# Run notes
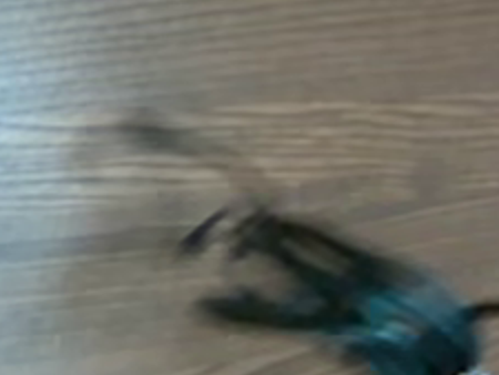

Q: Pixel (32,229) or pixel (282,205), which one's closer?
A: pixel (32,229)
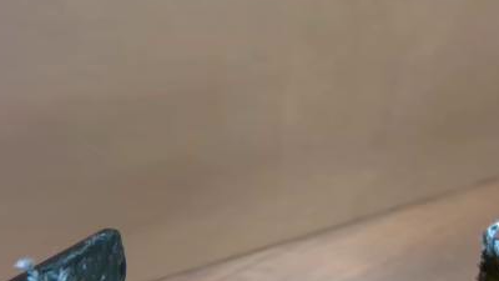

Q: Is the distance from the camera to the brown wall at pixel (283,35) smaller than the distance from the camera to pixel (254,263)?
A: yes
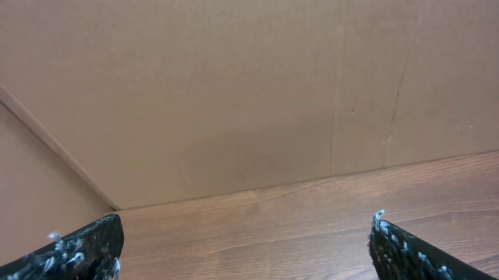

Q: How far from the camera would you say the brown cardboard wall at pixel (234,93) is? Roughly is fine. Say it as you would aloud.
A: twenty-one inches
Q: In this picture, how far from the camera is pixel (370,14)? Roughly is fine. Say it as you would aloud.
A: seventeen inches
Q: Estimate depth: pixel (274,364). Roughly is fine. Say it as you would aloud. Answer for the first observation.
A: nineteen inches
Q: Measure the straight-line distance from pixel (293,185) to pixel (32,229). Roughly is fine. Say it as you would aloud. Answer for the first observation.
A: seven inches
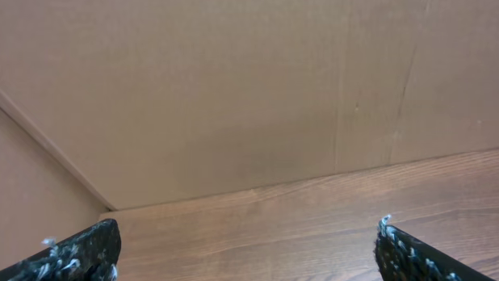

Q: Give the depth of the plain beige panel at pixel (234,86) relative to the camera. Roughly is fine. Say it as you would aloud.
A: twenty-one inches
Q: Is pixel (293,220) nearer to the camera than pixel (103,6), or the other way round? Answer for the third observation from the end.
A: pixel (103,6)
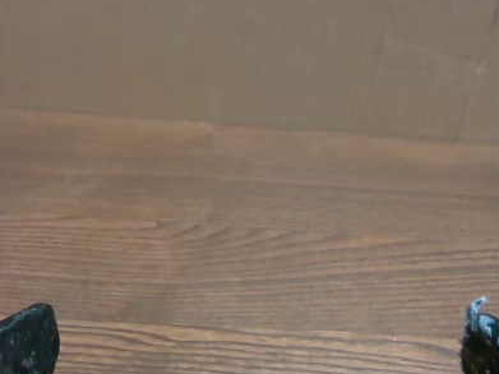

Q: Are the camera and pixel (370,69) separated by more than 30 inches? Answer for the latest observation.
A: no
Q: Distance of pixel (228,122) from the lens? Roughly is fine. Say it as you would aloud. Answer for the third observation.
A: twenty-three inches
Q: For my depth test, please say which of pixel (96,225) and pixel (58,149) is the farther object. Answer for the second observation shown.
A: pixel (96,225)
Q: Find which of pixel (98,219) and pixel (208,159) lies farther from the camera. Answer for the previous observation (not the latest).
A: pixel (98,219)
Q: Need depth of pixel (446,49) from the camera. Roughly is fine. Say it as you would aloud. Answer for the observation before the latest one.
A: nineteen inches
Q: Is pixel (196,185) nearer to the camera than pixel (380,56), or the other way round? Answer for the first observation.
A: pixel (196,185)
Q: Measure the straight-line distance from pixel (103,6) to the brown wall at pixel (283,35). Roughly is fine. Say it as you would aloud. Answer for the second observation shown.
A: six inches
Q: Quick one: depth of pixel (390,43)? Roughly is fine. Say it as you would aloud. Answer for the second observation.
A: sixteen inches
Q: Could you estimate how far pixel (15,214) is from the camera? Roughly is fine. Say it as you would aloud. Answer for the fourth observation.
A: twenty-three inches
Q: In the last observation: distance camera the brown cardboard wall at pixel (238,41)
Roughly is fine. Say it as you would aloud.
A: twenty-two inches
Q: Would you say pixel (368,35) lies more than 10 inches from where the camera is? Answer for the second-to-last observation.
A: yes
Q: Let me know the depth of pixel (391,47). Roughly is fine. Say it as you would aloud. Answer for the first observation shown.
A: twenty-two inches
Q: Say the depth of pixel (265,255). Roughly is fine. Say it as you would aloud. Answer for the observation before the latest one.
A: twenty-four inches
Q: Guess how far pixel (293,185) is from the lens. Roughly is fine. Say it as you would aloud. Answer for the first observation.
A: twenty inches
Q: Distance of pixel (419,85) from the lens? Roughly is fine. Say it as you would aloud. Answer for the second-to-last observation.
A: twenty-two inches
